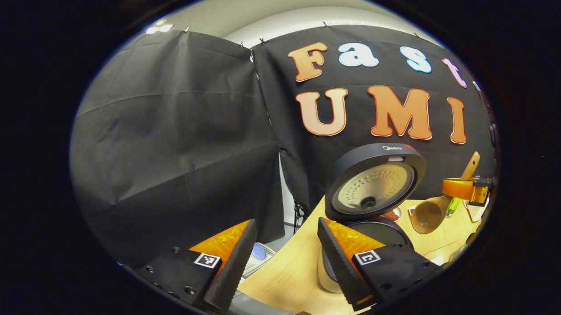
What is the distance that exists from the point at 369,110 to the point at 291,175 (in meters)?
0.785

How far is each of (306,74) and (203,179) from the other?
92.9 centimetres

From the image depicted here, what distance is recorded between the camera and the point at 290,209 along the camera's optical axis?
1295 millimetres

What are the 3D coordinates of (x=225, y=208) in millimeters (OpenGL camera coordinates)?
(-289, -297, -663)

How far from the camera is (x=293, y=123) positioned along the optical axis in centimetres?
101.0

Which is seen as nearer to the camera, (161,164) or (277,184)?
(161,164)

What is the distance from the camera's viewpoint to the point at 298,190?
117.0cm

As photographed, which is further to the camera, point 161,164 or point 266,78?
point 266,78

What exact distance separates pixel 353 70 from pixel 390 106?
1.047 feet

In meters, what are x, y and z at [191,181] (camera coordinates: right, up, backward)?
(-0.367, -0.109, -0.502)

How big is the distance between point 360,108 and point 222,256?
0.861 m

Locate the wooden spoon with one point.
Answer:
(427, 214)

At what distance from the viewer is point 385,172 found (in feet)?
0.755

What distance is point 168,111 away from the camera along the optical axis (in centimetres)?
41.3

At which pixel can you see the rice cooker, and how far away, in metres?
(376, 230), 0.267 metres

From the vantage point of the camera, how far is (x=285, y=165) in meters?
1.125

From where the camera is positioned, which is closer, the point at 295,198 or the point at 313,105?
the point at 313,105

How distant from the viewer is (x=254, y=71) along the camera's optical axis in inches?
37.63

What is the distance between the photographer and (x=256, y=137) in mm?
909
